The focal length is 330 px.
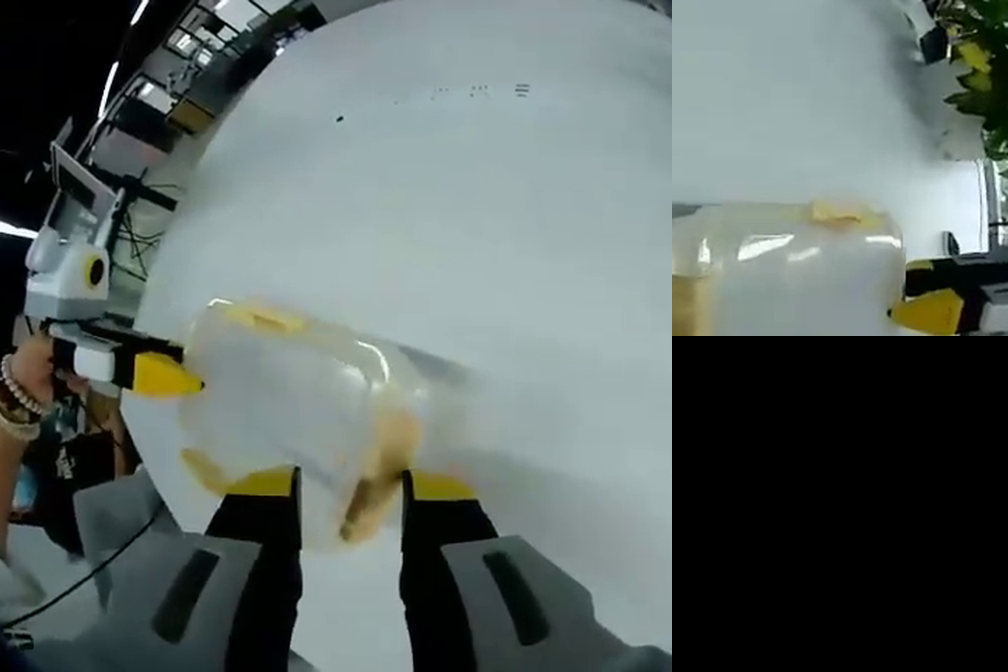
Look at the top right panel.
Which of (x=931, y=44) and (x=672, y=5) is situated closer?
(x=672, y=5)

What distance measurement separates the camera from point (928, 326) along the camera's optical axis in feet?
0.63

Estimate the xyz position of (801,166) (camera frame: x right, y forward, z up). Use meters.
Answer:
(-0.032, 0.270, 0.001)

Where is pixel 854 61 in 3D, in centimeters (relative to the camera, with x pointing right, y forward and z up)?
(2.4, 40.5, 13.4)

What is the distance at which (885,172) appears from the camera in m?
0.42

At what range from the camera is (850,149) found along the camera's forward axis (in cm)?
35.1

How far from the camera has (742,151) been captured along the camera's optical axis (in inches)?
8.52

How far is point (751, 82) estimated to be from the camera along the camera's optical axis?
237mm

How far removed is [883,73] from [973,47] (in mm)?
164

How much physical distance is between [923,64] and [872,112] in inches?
16.52

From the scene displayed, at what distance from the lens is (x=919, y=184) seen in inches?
21.38

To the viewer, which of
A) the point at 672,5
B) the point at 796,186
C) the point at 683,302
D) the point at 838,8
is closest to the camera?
the point at 683,302

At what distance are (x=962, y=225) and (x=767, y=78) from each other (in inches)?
29.88

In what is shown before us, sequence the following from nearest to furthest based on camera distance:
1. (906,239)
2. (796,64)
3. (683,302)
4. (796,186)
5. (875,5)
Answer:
(683,302) → (796,186) → (796,64) → (906,239) → (875,5)

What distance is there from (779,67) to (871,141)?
0.17 m

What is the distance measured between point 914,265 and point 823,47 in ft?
0.78

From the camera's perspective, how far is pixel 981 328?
19.4cm

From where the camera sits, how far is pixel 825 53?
348 millimetres

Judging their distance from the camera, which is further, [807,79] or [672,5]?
[807,79]

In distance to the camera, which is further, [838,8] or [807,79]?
[838,8]

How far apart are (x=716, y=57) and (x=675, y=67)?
0.04m

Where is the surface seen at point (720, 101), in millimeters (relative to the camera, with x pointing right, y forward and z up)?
(-78, 207, 46)

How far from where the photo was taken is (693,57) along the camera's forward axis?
0.631ft
